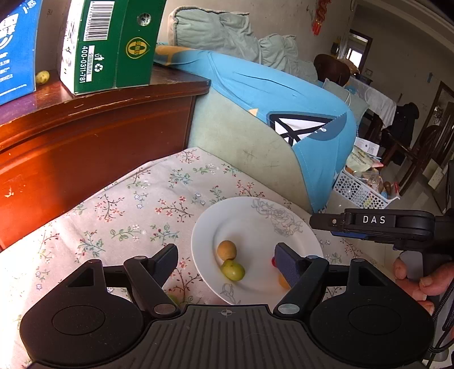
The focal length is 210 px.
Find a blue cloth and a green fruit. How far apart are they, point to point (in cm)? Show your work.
Blue cloth: at (251, 85), depth: about 34.4 cm
Green fruit: at (232, 269), depth: about 24.7 cm
Offset in the image plane: about 29.2 cm
Depth offset = 34.4 - 24.7 = 9.7 cm
Distance = sqrt(offset in the image plane^2 + depth offset^2) = sqrt(29.2^2 + 9.7^2) = 30.8 cm
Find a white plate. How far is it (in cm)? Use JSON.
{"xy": [254, 223], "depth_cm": 33.9}
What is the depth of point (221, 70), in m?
0.363
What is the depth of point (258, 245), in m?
0.309
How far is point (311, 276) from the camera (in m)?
0.080
